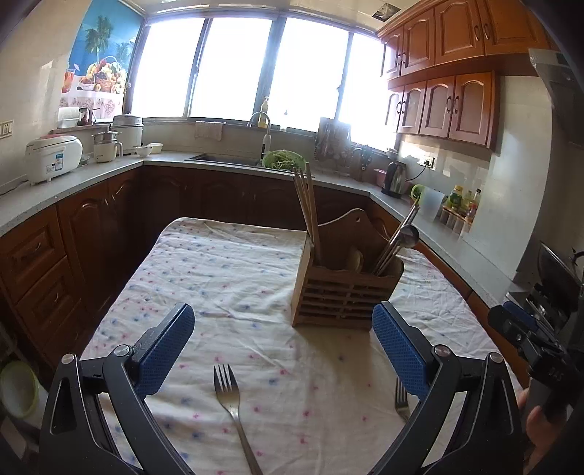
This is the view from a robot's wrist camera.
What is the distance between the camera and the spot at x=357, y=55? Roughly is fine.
147 cm
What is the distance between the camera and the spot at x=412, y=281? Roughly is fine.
52 cm
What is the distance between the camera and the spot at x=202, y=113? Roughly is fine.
170 cm
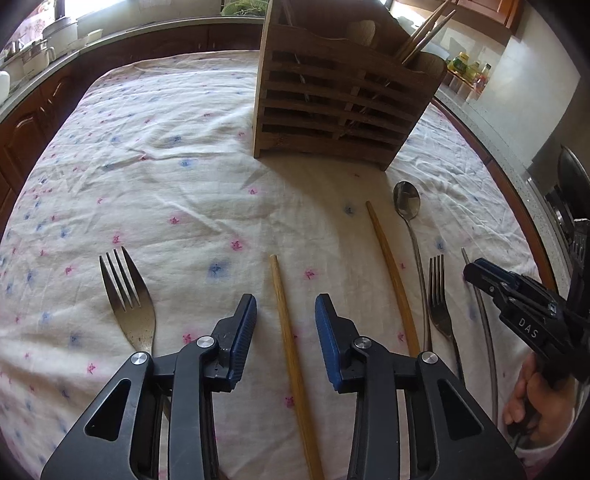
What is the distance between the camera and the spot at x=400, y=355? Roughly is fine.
7 cm
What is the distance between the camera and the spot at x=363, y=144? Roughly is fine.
19 cm
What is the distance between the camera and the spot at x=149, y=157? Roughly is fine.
17 cm
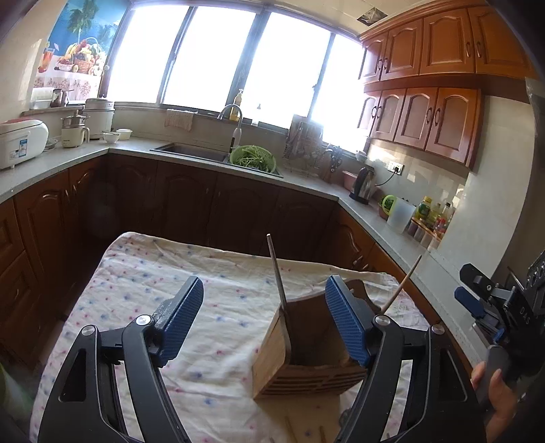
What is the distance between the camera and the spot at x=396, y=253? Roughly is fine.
67 cm
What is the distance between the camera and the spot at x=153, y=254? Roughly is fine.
40 cm
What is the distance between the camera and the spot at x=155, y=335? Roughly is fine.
7 cm
